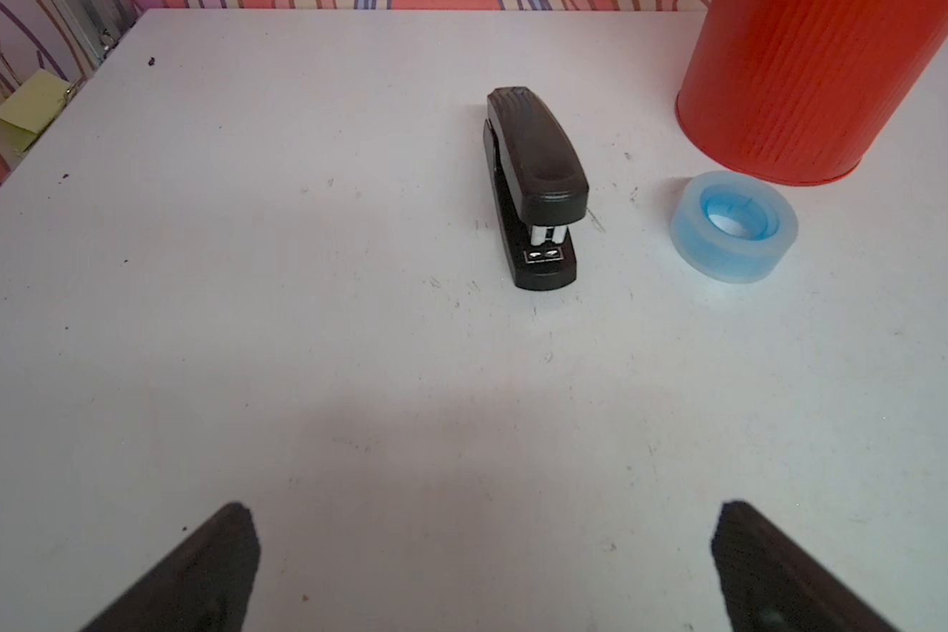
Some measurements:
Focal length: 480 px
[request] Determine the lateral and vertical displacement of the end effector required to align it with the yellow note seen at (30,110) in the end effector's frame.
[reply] left 11.3 inches, up 1.2 inches
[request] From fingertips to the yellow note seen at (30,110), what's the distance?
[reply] 15.1 inches
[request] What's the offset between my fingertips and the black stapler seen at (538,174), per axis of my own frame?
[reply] right 0.9 inches, up 1.2 inches, forward 4.9 inches
